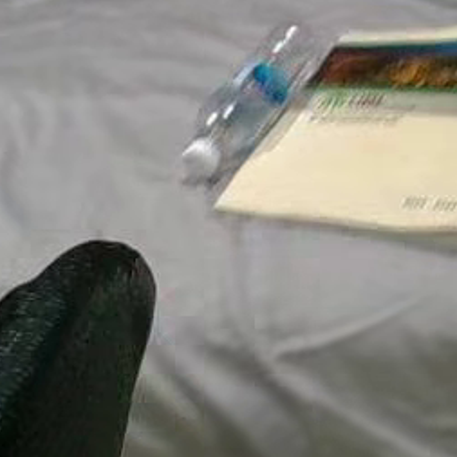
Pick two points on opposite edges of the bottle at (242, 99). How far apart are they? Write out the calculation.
Physical span: about 4.8 cm
Edges: (226, 84), (269, 125)
Span in pixels = sqrt((269 - 226)^2 + (125 - 84)^2) = 59 px
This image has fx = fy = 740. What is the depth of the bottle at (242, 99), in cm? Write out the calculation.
Distance = focal length * physical span / span in pixels = 740 * 4.8 / 59 = 60.2 cm
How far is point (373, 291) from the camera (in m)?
0.466
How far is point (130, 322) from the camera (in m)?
0.094
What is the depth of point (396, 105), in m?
0.599
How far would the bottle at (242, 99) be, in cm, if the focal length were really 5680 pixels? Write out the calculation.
Distance = focal length * physical span / span in pixels = 5680 * 4.8 / 59 = 462.1 cm
